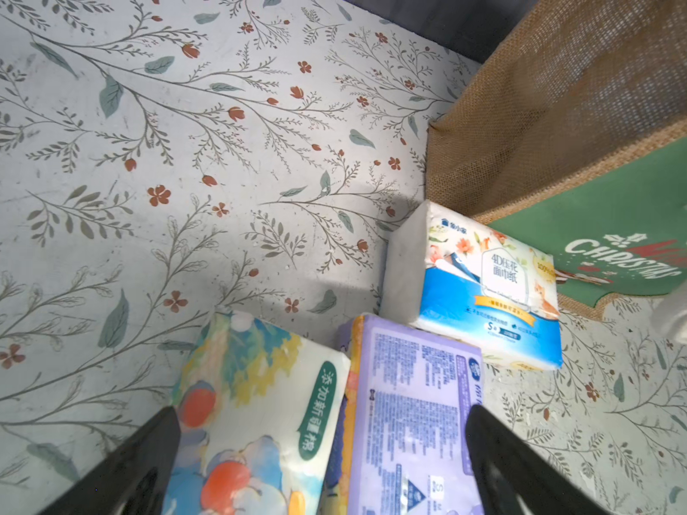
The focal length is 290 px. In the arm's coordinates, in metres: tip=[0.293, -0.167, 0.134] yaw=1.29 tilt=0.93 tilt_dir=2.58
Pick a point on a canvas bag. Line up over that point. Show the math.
Canvas bag: pixel (580, 147)
Spot straight below the gripper: (278, 409)
Error right in the image: about 0.162 m
Error up in the image: about 0.138 m
Image right, in the arm's axes = (cos(yaw), sin(yaw)) = (cos(1.29), sin(1.29)) = (0.277, 0.961)
Image up, in the arm's axes = (-sin(yaw), cos(yaw)) = (-0.961, 0.277)
Move = error right * image right + error up * image up = 0.162 * (0.277, 0.961) + 0.138 * (-0.961, 0.277) = (-0.088, 0.194) m
New position = tip + move = (0.293, -0.167) + (-0.088, 0.194) = (0.205, 0.027) m
Length of the move = sqrt((-0.088)^2 + 0.194^2) = 0.213 m
Lined up before moving (within 0.02 m)? 0.213 >= 0.02, so no
